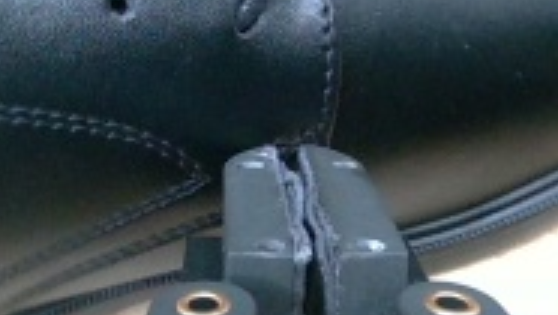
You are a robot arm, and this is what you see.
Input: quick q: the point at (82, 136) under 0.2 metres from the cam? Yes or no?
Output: Yes
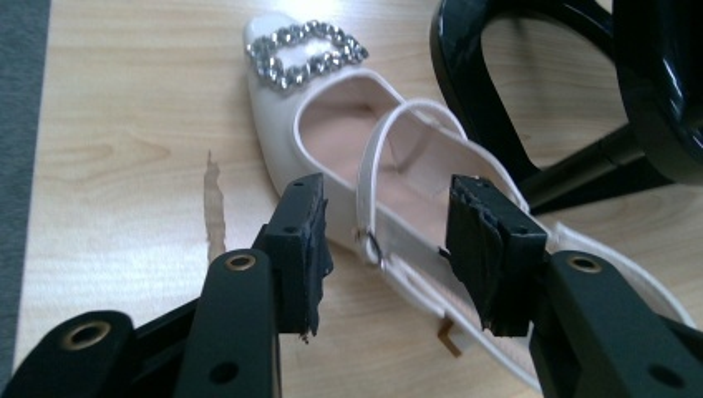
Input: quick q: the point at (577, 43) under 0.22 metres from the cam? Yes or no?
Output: No
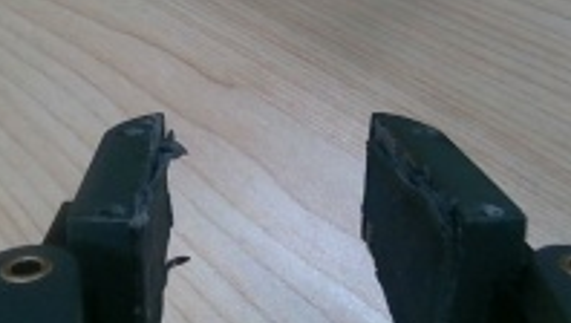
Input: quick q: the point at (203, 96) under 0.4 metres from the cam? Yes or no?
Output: Yes
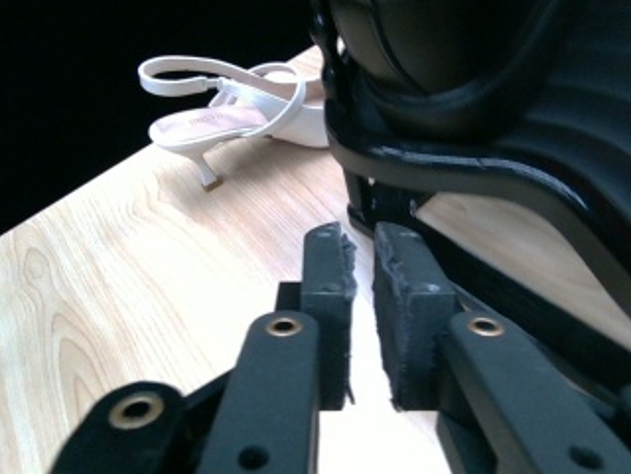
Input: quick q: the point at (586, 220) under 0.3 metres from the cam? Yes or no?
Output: Yes
